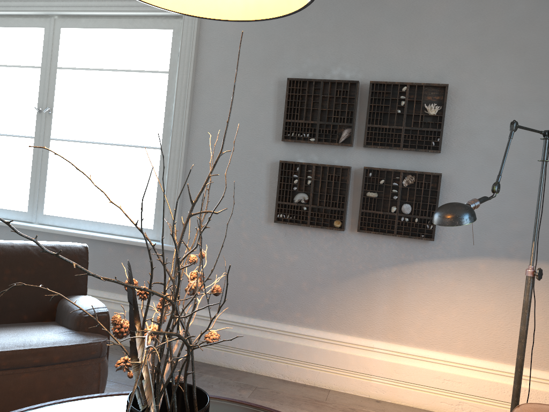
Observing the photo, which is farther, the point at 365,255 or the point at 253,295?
the point at 253,295

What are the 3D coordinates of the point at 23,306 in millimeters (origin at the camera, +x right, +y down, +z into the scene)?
(-1382, 570, 2615)

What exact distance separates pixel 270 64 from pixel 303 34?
0.96ft

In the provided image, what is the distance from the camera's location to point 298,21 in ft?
10.4

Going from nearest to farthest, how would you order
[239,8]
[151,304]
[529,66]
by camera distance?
[239,8]
[529,66]
[151,304]

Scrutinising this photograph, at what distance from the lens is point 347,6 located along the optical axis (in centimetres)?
310

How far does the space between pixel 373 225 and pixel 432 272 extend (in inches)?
18.1

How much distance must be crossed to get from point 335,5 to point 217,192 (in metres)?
1.47

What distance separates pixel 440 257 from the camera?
2935mm

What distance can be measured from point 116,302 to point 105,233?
1.75 feet

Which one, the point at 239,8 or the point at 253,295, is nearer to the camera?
the point at 239,8

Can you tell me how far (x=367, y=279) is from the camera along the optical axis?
3052mm

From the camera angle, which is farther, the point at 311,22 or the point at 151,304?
the point at 151,304

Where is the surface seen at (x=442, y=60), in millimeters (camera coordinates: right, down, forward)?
(1039, -877, 2939)

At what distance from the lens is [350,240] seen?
3082 mm

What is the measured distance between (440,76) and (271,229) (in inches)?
57.1

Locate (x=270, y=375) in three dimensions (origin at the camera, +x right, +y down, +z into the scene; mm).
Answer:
(-27, 1153, 3174)

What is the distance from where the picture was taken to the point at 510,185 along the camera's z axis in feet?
9.30

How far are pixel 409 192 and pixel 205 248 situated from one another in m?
1.44

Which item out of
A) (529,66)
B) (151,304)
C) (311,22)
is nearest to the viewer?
(529,66)

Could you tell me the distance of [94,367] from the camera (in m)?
2.23

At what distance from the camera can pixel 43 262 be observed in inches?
106

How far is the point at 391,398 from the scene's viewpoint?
2967 millimetres
